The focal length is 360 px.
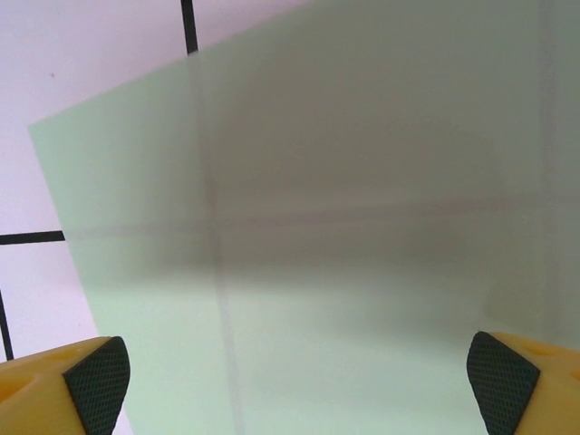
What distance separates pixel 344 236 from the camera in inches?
4.40

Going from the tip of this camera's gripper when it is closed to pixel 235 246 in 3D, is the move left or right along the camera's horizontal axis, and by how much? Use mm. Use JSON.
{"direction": "left", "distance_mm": 20}

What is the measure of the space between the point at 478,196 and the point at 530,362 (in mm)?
47

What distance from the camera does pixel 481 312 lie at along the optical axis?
0.348 ft

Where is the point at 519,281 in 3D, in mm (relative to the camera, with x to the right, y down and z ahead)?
(67, 17, 103)

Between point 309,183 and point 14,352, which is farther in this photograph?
point 14,352

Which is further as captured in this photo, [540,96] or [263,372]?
[263,372]

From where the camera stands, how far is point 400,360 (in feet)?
0.372

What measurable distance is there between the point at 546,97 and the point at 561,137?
0.45 inches

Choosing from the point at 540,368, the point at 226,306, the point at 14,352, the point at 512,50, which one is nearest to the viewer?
the point at 540,368

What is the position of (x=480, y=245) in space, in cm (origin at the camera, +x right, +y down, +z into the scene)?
(5.6, 0.7, 10.4)

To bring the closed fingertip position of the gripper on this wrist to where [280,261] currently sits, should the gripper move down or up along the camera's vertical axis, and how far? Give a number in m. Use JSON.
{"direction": "up", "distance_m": 0.021}

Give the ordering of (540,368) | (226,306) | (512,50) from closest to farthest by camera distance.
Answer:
(540,368) → (512,50) → (226,306)

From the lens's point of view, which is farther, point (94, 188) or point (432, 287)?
point (94, 188)

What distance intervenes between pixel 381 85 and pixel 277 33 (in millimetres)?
35

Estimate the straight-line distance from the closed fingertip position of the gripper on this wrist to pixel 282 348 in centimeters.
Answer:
3.0

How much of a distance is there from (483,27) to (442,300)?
7.8 centimetres

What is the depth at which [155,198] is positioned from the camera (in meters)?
0.124

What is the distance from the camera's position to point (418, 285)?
0.357 feet

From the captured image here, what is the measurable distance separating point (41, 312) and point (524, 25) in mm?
191

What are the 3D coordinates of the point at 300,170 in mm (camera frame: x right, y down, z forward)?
(3, -16, 112)

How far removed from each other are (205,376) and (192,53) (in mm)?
112

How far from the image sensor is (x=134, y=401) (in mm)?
138

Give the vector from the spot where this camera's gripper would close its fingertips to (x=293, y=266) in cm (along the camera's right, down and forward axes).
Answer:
(-0.1, -2.0, 2.4)

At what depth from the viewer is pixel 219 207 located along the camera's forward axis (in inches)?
4.71

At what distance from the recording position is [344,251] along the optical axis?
11.2cm

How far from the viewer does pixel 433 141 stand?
0.103 meters
